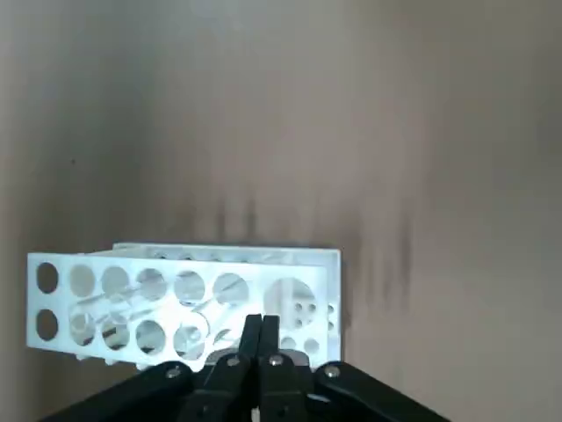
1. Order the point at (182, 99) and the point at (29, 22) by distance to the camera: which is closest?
point at (182, 99)
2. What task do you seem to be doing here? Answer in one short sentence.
I seem to be reaching toward a tube rack, perhaps to handle it or the tubes in it.
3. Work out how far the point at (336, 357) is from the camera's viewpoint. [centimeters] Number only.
28.2
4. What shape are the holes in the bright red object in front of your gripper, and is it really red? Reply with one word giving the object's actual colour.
White
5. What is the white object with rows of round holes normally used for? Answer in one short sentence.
It is normally used to hold test tubes or similar tubes.
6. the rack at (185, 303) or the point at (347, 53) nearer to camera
rack at (185, 303)
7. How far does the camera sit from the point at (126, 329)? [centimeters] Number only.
23.3
